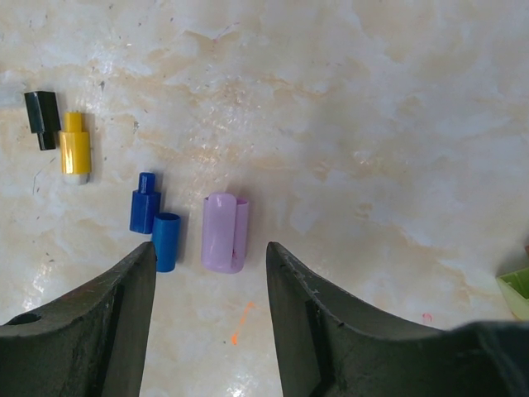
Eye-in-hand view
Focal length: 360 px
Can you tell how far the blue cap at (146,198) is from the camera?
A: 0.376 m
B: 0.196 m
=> B
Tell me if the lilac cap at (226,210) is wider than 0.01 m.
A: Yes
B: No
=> A
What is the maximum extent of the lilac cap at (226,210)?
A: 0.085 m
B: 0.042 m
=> B
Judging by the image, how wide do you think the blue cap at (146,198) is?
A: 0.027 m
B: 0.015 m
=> B
